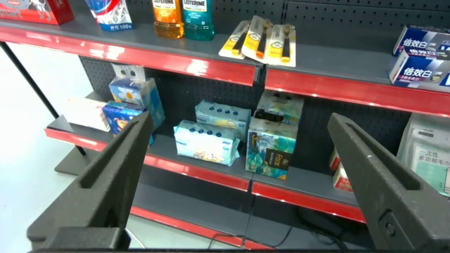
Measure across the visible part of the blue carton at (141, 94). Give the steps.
True span ≈ 20.3 cm
Endpoints: (116, 76), (163, 110)
Apparent span = √((163 - 116)² + (110 - 76)²) = 58 px
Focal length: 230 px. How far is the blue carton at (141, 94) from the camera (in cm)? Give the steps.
Depth = focal length · true span / apparent span = 230 · 20.3 / 58 = 80.5 cm
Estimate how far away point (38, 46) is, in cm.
60.3
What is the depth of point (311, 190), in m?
0.71
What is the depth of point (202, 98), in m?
0.92
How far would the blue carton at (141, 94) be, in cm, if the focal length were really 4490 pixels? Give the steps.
Depth = focal length · true span / apparent span = 4490 · 20.3 / 58 = 1571.5 cm
